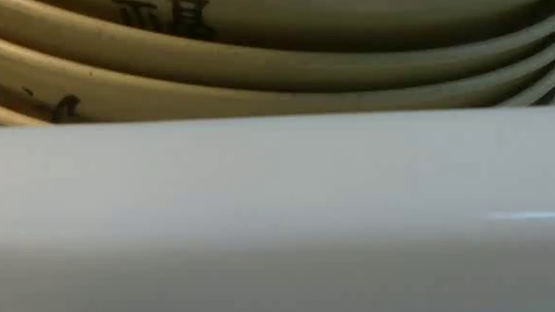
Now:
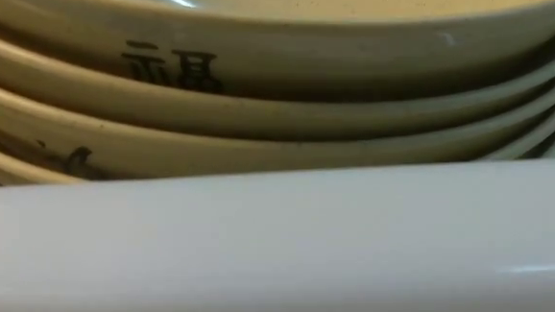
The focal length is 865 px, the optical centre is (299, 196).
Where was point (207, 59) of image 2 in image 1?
[200, 4]
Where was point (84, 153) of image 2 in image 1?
[73, 101]
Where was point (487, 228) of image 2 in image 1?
[487, 175]
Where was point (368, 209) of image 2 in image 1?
[366, 154]
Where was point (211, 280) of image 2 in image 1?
[204, 223]
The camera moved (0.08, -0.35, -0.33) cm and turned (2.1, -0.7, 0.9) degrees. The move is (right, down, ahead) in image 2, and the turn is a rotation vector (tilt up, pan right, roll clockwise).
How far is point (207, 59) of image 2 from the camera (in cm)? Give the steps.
In image 1: (200, 4)
Lens distortion: small
Corrected for the turn = (200, 4) rotated by (-2.1, 0.7, -0.9) degrees = (209, 39)
Parallax in y = 39 - 59 = -20 px
Pixels from centre = 39 - 196 = -157 px
Depth = (focal length * move down - pixels from centre * move ahead) / parallax = (865 * (-0.35) - (-157) * (-0.33)) / (-20) = (-302.75 - 51.81) / (-20) = -354.56 / (-20) = 17.7 cm
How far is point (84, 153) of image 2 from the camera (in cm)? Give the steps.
In image 1: (73, 101)
Lens distortion: small
Corrected for the turn = (73, 101) rotated by (-2.1, 0.7, -0.9) degrees = (84, 137)
Parallax in y = 137 - 153 = -16 px
Pixels from centre = 137 - 196 = -59 px
Depth = (focal length * move down - pixels from centre * move ahead) / parallax = (865 * (-0.35) - (-59) * (-0.33)) / (-16) = (-302.75 - 19.47) / (-16) = -322.22 / (-16) = 20.1 cm
